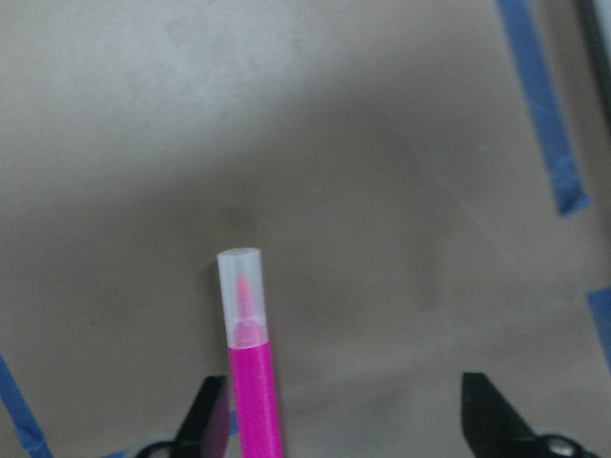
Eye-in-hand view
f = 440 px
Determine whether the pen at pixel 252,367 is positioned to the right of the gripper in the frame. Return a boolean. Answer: False
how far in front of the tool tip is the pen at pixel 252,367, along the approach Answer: About 0.031 metres.
